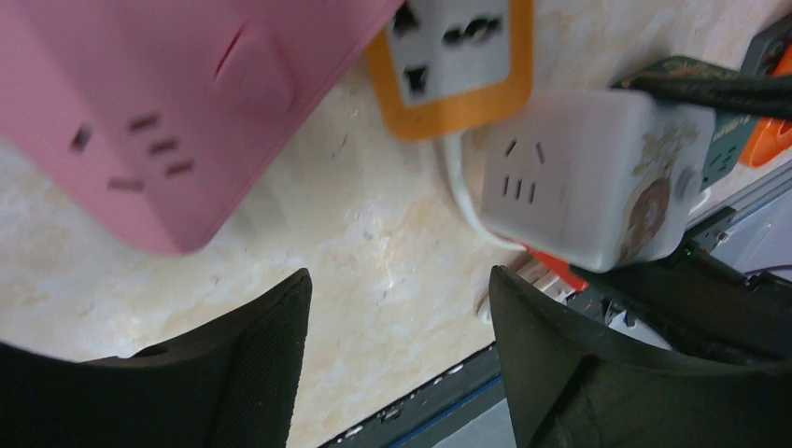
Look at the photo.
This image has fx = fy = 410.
If the picture were gradually cropped from its right side, which of the orange-framed socket @ <459, 65> or the pink power strip @ <140, 93> would survive longer?
Answer:
the pink power strip
Gripper's trailing side when heading for the pink power strip @ <140, 93>, camera view: right or left?
Answer:
right
